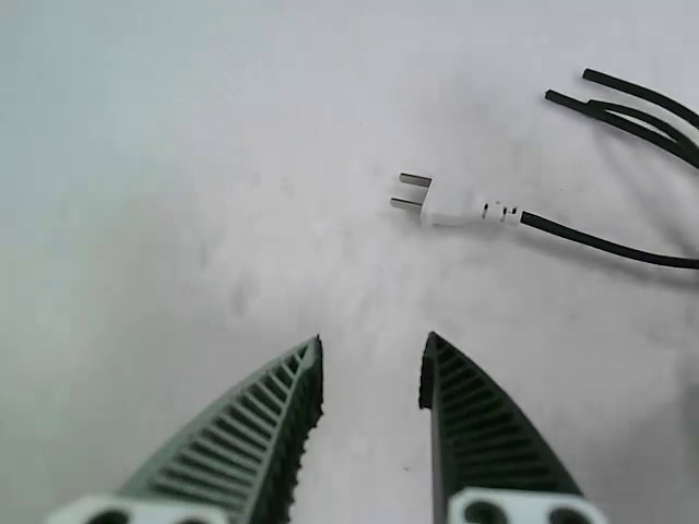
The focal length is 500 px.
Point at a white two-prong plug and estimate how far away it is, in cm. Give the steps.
Position in the image: (448, 204)
Endpoints: (450, 225), (462, 188)
Size in pixels = √((462 − 450)² + (225 − 188)²) = 39 px
Actual size ≈ 1.4 cm
Depth = focal length × actual size ÷ size in pixels = 500 × 1.4 ÷ 39 = 17.9 cm
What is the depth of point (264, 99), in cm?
21.4
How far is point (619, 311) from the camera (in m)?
0.170
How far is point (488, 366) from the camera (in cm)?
16.8
